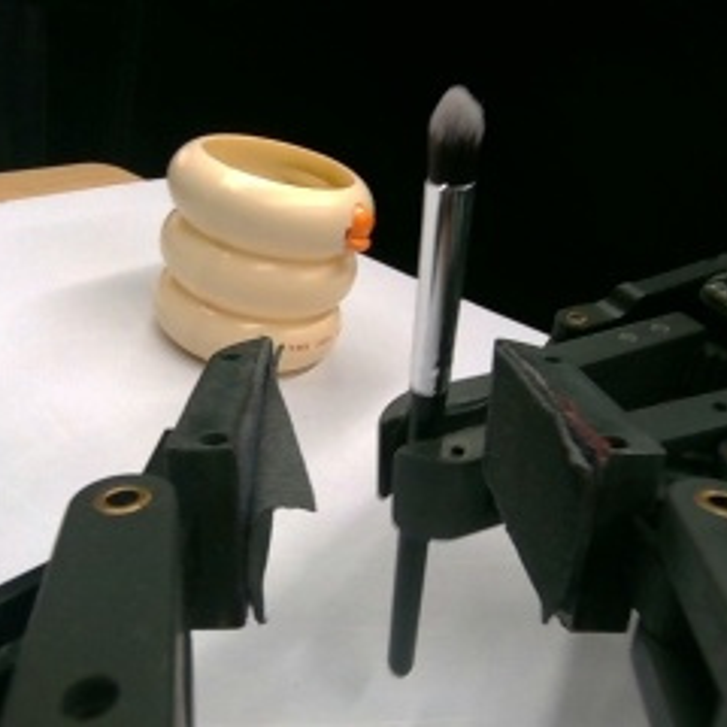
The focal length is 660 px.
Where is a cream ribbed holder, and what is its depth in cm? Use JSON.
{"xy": [268, 228], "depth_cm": 29.1}
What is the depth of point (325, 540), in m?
0.255
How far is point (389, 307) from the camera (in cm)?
45.8
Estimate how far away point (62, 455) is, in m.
0.259
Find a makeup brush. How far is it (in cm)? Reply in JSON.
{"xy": [458, 113], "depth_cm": 9.9}
